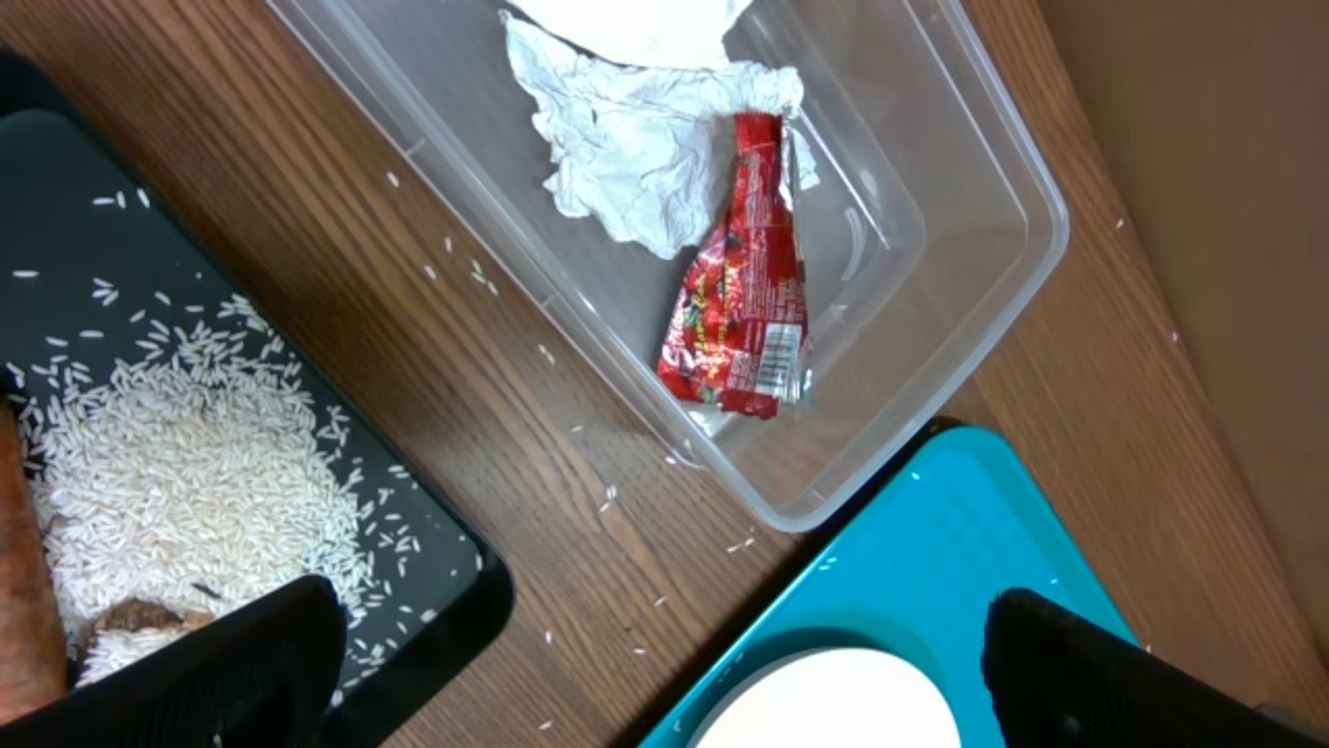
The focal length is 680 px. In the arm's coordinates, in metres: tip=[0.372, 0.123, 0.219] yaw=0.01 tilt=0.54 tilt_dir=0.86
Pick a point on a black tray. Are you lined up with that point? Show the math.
Black tray: at (75, 239)
Spot straight below the gripper: (480, 421)
Offset right in the image ≈ -0.144 m
Offset up in the image ≈ 0.072 m
Image right, in the arm's axes = (cos(yaw), sin(yaw)) = (cos(0.01), sin(0.01)) = (1.000, 0.010)
Image up, in the arm's axes = (-sin(yaw), cos(yaw)) = (-0.010, 1.000)
Move = offset right × image right + offset up × image up = -0.144 × (1.000, 0.010) + 0.072 × (-0.010, 1.000) = (-0.145, 0.071) m
Target = tip + move = (0.372, 0.123) + (-0.145, 0.071) = (0.227, 0.194) m
Distance to move = √((-0.145)² + 0.071²) = 0.161 m
Lined up (within 0.02 m)? 0.161 ≥ 0.02, so no
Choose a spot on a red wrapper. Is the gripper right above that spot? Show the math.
Red wrapper: at (736, 335)
Spot straight below the gripper: (480, 421)
Offset right in the image ≈ 0.112 m
Offset up in the image ≈ 0.040 m
Image right, in the arm's axes = (cos(yaw), sin(yaw)) = (cos(0.01), sin(0.01)) = (1.000, 0.010)
Image up, in the arm's axes = (-sin(yaw), cos(yaw)) = (-0.010, 1.000)
Move = offset right × image right + offset up × image up = 0.112 × (1.000, 0.010) + 0.040 × (-0.010, 1.000) = (0.112, 0.041) m
Target = tip + move = (0.372, 0.123) + (0.112, 0.041) = (0.484, 0.164) m
Distance to move = √(0.112² + 0.041²) = 0.119 m
Lined up (within 0.02 m)? 0.119 ≥ 0.02, so no
